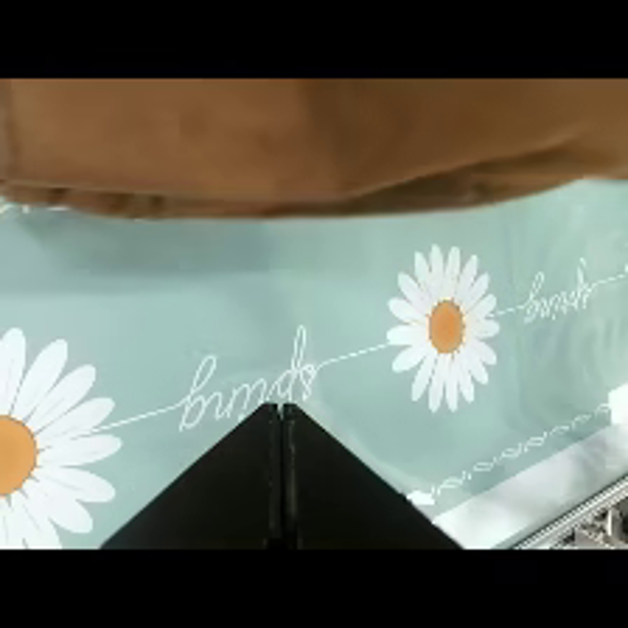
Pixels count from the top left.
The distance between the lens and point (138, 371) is 0.346 m.
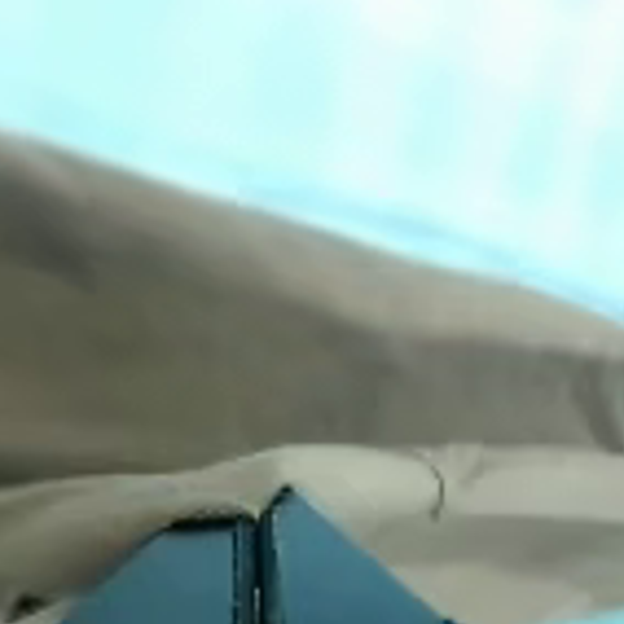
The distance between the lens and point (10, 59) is 0.249 m.
